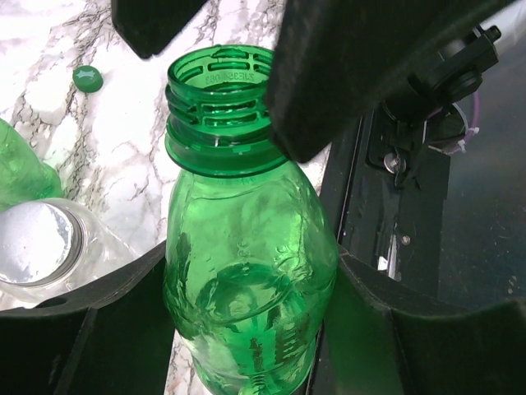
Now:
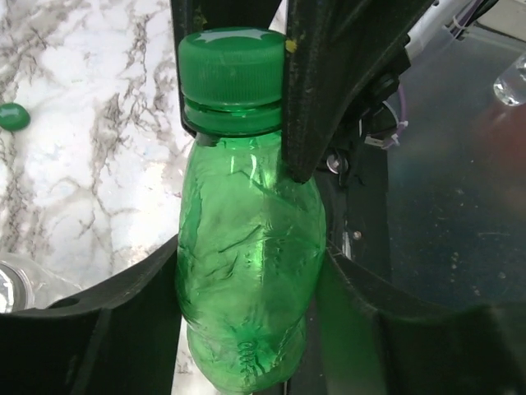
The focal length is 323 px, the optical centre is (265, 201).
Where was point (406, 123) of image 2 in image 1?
[477, 129]
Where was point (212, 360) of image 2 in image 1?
moved
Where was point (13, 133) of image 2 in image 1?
[86, 94]
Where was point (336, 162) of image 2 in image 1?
[394, 161]
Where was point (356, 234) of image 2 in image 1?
[405, 238]
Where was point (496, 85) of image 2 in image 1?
out of view
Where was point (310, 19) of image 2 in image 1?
moved
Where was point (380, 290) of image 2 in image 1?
on the gripper
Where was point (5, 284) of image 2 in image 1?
[66, 228]
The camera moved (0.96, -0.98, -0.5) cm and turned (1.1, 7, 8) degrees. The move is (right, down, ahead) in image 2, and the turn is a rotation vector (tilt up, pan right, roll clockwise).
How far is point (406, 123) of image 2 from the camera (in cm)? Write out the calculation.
In image 1: (477, 129)
Lens distortion: small
Without the rotation = (477, 129) rotated by (-1.1, -7, -8) degrees = (413, 116)
Parallax in x = 413 − 406 = 7 px, too small to triangulate
Estimated depth ≈ 48.4 cm
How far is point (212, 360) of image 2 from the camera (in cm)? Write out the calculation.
In image 1: it moved, so can't triangulate
Estimated depth ≈ 12.9 cm
